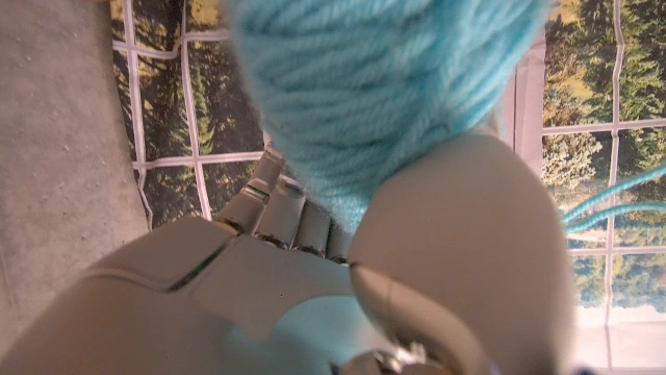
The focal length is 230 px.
range to the yarn skein at <376, 89> (mm):
71
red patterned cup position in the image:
no red patterned cup in this image
Distance (the surface at <216, 201>, the surface at <208, 78>) (mm):
210
